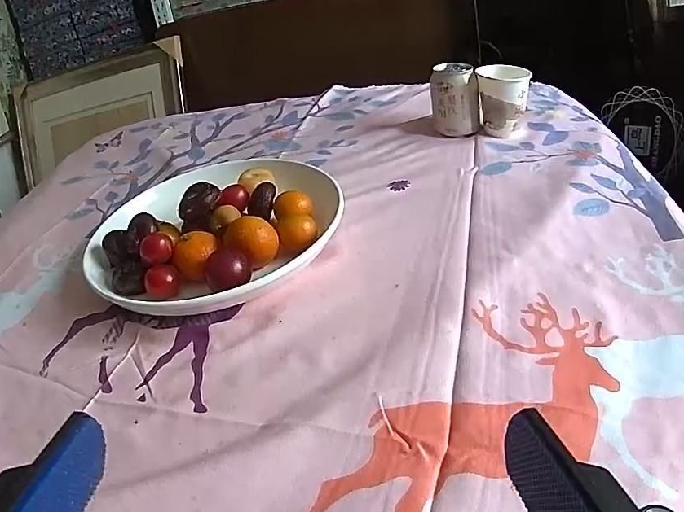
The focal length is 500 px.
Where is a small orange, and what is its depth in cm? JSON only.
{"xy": [251, 236], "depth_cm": 40.9}
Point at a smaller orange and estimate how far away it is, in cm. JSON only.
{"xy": [296, 232], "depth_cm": 42.5}
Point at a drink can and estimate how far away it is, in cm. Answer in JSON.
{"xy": [455, 96], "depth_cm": 59.0}
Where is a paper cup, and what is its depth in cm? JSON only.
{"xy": [505, 85], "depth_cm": 54.9}
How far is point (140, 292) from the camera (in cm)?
42.9
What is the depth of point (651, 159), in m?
1.17
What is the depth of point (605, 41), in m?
1.05
